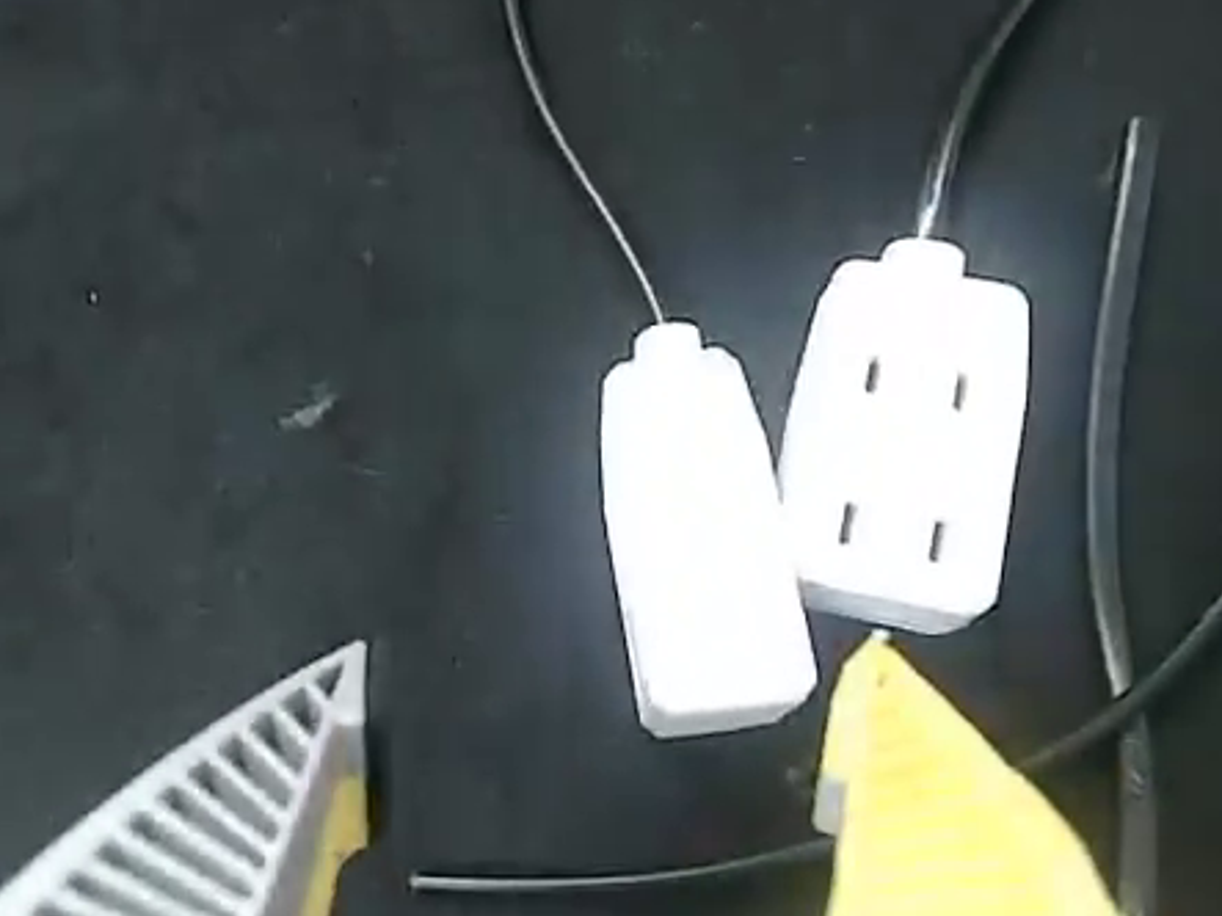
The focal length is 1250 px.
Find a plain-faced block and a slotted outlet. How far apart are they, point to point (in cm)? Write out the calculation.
Plain-faced block: pixel (696, 544), depth ≈ 15.5 cm
Slotted outlet: pixel (911, 475), depth ≈ 16.3 cm
Gap across the image ≈ 3.1 cm
Depth gap = 16.3 − 15.5 = 0.8 cm
Straight-line distance = √(gap across the image² + depth gap²) = √(3.1² + 0.8²) = 3.2 cm
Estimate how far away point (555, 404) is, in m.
0.188
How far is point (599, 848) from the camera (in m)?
0.172
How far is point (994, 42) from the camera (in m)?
0.197
